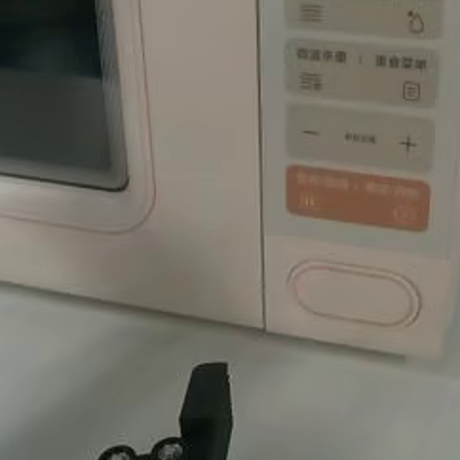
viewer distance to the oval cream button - 12.6 inches.
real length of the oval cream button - 2.2 inches.
